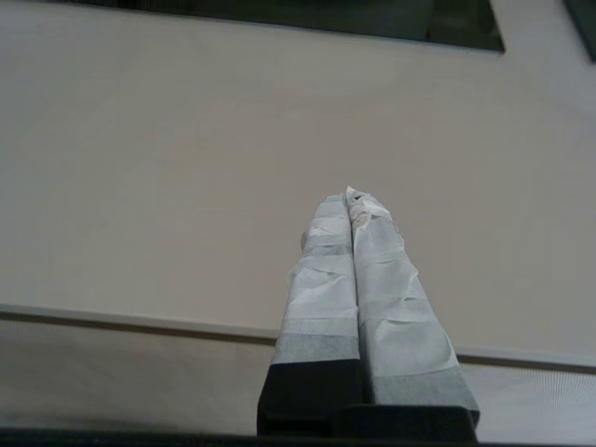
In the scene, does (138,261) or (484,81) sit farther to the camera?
(484,81)

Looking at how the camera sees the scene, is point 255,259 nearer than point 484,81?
Yes

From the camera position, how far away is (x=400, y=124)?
0.992ft

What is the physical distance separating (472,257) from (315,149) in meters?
0.130

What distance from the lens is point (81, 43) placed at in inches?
13.50

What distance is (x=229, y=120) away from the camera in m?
0.301

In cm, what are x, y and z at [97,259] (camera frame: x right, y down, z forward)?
(-12.0, 2.2, 24.3)

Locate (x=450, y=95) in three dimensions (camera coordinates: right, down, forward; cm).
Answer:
(12.5, -10.4, 32.0)

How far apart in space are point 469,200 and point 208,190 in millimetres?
177

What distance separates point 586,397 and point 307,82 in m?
0.293

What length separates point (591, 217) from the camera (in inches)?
10.34

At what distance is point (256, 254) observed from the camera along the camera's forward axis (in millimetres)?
246

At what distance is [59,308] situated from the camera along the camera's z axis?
0.228 meters

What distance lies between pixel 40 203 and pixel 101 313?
0.298 feet

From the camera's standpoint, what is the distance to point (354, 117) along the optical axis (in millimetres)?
305

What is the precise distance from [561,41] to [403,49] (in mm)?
156

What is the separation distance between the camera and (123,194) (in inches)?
10.52

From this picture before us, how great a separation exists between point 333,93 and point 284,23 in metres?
0.096

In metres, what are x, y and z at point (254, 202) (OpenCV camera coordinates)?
(-0.028, -0.014, 0.265)

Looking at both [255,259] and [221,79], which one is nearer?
[255,259]

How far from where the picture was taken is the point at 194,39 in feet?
1.143
